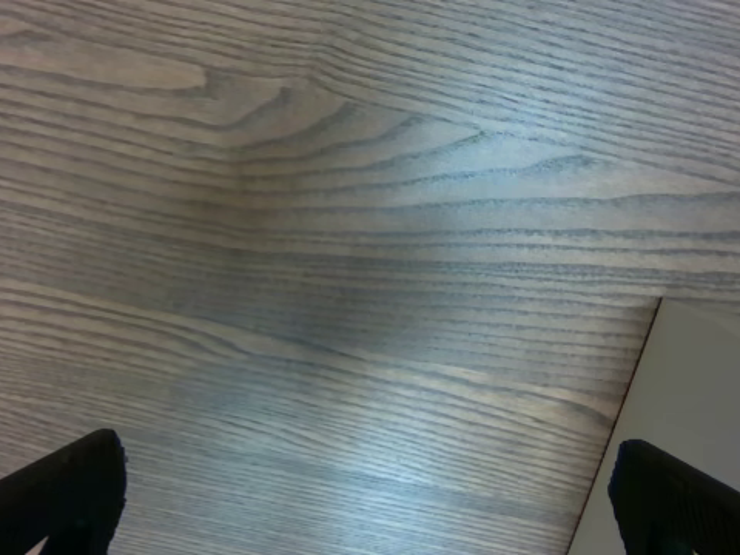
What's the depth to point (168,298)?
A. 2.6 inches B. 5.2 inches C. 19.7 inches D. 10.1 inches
D
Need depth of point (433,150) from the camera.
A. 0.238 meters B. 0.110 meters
A
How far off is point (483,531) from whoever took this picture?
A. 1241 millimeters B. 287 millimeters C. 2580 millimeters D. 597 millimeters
B
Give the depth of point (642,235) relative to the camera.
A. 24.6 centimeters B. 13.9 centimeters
A
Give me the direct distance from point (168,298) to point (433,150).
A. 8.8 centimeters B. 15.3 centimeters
B
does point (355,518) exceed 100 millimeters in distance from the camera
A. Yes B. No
A
